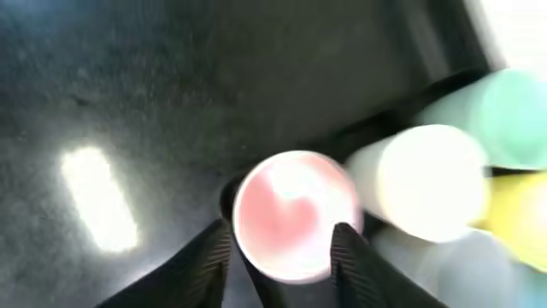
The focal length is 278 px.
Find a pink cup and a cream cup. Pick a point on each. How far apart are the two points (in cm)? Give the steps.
Pink cup: pixel (295, 215), depth: about 18.2 cm
Cream cup: pixel (423, 181), depth: about 20.8 cm
Difference across the image: about 10.2 cm
Depth difference = 20.8 - 18.2 = 2.6 cm
Straight-line distance = sqrt(difference across the image^2 + depth difference^2) = sqrt(10.2^2 + 2.6^2) = 10.5 cm
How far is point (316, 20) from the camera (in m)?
0.28
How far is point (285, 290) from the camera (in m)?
0.24
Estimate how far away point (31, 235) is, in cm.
20.7
